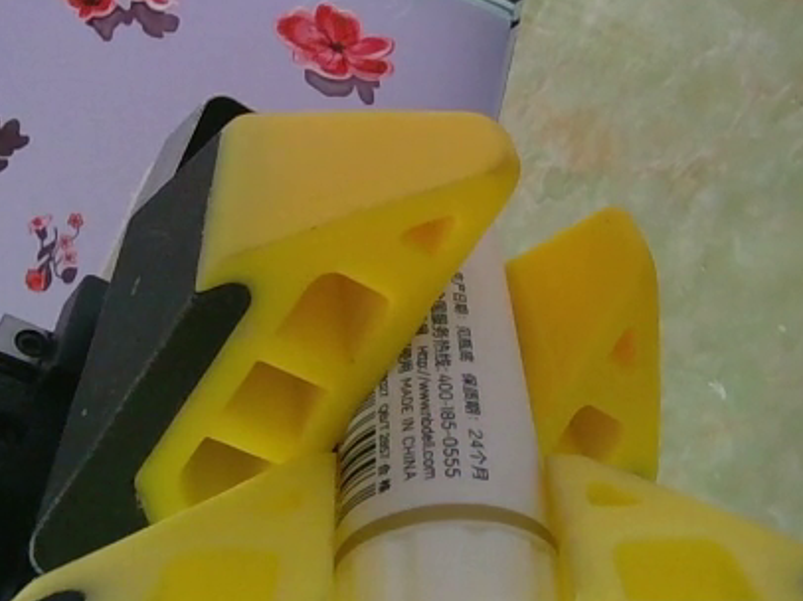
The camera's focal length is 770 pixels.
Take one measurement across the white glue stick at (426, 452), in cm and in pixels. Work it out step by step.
Real size ≈ 2.1 cm
Opposite edges: (339, 452), (536, 452)
Size in pixels = 536 − 339 = 197 px
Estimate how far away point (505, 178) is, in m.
0.090
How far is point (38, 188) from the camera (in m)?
0.632
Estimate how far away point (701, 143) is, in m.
0.444
